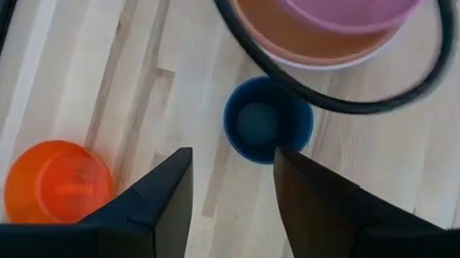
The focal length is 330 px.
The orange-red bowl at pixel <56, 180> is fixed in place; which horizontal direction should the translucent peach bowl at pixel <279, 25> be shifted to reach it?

Left

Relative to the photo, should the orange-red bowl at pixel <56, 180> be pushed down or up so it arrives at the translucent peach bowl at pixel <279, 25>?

Up

